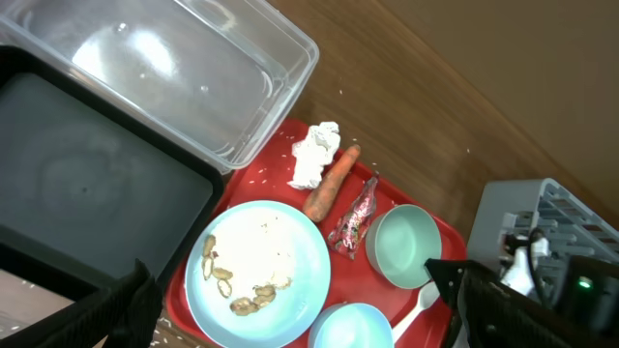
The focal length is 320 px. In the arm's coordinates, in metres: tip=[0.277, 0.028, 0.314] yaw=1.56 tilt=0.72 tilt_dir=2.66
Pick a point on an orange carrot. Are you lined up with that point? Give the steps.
Orange carrot: pixel (319, 202)
Where the gripper would land if lowered vertically: (213, 241)
Error right in the picture ≈ 0.131 m
Error up in the picture ≈ 0.052 m
Picture right, in the arm's axes = (cos(yaw), sin(yaw)) = (cos(1.56), sin(1.56)) = (0.011, 1.000)
Picture up, in the arm's axes = (-sin(yaw), cos(yaw)) = (-1.000, 0.011)
Move = error right × picture right + error up × picture up = 0.131 × (0.011, 1.000) + 0.052 × (-1.000, 0.011) = (-0.051, 0.132) m
New position = tip + move = (0.277, 0.028) + (-0.051, 0.132) = (0.226, 0.160) m
Length of the move = √((-0.051)² + 0.132²) = 0.142 m
Lined up (within 0.02 m)? 0.142 ≥ 0.02, so no
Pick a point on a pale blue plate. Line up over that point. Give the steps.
Pale blue plate: pixel (269, 328)
Where the gripper would land if lowered vertically: (213, 241)
Error right in the picture ≈ 0.074 m
Error up in the picture ≈ -0.109 m
Picture right, in the arm's axes = (cos(yaw), sin(yaw)) = (cos(1.56), sin(1.56)) = (0.011, 1.000)
Picture up, in the arm's axes = (-sin(yaw), cos(yaw)) = (-1.000, 0.011)
Move = error right × picture right + error up × picture up = 0.074 × (0.011, 1.000) + (-0.109) × (-1.000, 0.011) = (0.110, 0.073) m
New position = tip + move = (0.277, 0.028) + (0.110, 0.073) = (0.387, 0.101) m
Length of the move = √(0.110² + 0.073²) = 0.132 m
Lined up already (within 0.02 m)? 0.132 ≥ 0.02, so no
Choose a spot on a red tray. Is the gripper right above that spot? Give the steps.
Red tray: pixel (360, 285)
Where the gripper would land if lowered vertically: (213, 241)
Error right in the picture ≈ 0.212 m
Error up in the picture ≈ -0.066 m
Picture right, in the arm's axes = (cos(yaw), sin(yaw)) = (cos(1.56), sin(1.56)) = (0.011, 1.000)
Picture up, in the arm's axes = (-sin(yaw), cos(yaw)) = (-1.000, 0.011)
Move = error right × picture right + error up × picture up = 0.212 × (0.011, 1.000) + (-0.066) × (-1.000, 0.011) = (0.068, 0.211) m
New position = tip + move = (0.277, 0.028) + (0.068, 0.211) = (0.345, 0.239) m
Length of the move = √(0.068² + 0.211²) = 0.222 m
Lined up (within 0.02 m)? 0.222 ≥ 0.02, so no
